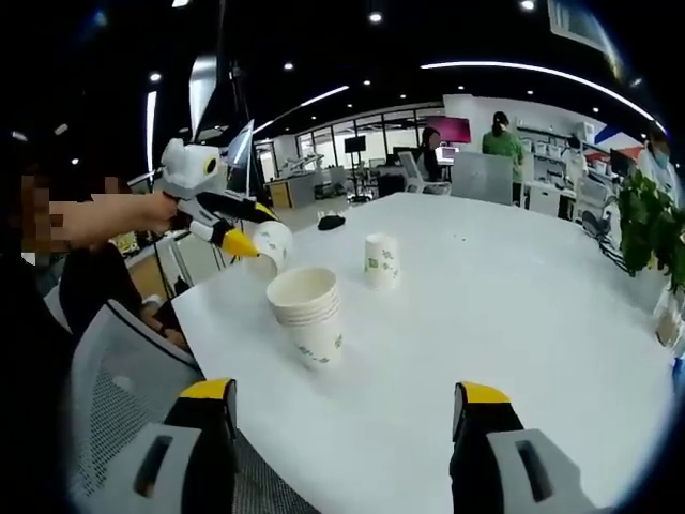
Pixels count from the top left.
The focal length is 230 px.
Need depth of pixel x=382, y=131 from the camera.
around 15.7 ft
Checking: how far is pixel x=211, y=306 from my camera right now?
around 1.4 ft
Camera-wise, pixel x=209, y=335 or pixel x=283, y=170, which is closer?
pixel x=209, y=335
